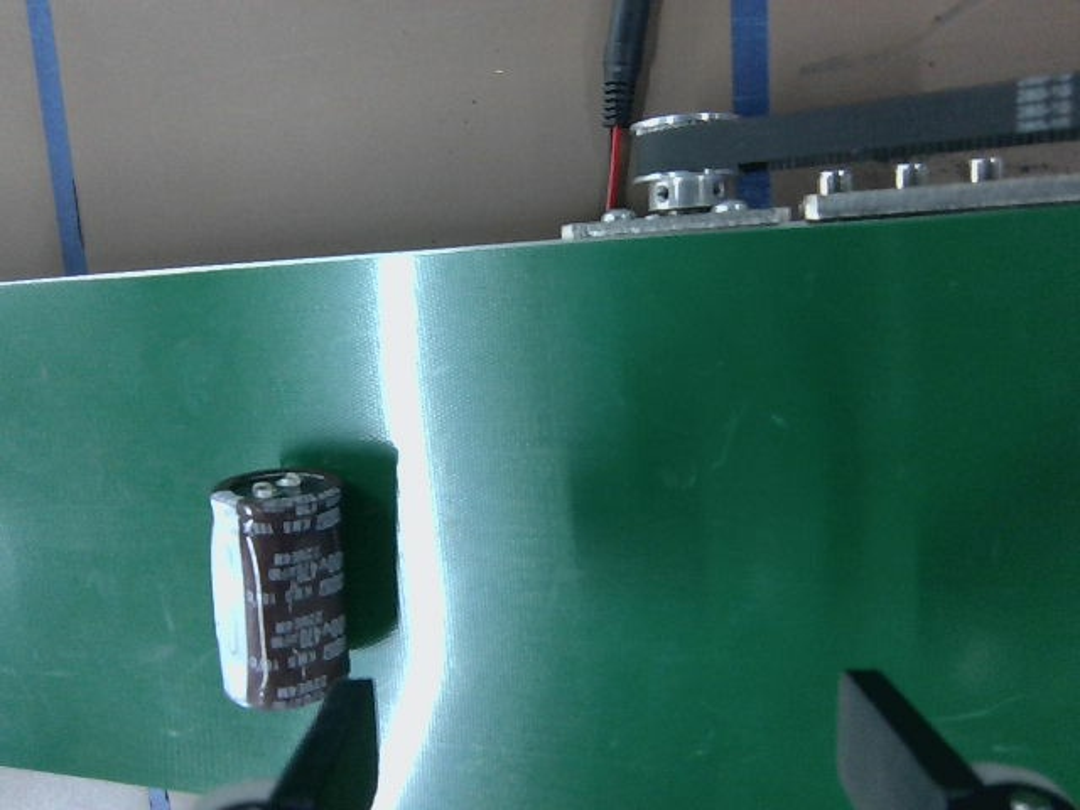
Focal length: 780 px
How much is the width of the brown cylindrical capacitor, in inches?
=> approximately 1.2 inches
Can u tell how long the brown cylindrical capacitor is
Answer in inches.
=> approximately 2.3 inches
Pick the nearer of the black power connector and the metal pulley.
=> the metal pulley
